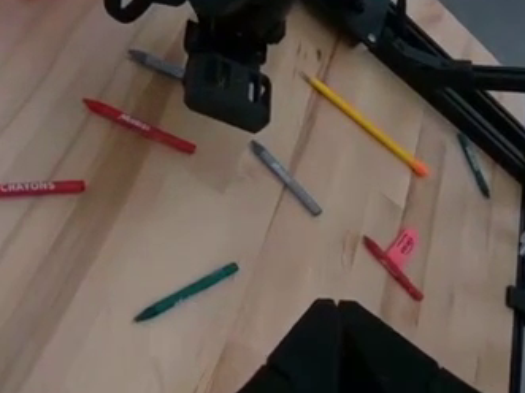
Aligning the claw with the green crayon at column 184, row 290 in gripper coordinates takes 9 cm to the left and 10 cm down.
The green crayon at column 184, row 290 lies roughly 28 cm from the fingertips.
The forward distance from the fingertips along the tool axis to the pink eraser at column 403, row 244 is 39 cm.
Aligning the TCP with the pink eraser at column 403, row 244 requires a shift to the right.
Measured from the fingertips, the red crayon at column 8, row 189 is 29 cm away.
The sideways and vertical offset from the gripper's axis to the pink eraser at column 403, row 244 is 10 cm to the right and 13 cm down.
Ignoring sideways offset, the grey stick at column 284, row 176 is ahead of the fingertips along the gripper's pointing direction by 35 cm.
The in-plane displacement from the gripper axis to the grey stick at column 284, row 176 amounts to 2 cm to the left and 5 cm down.
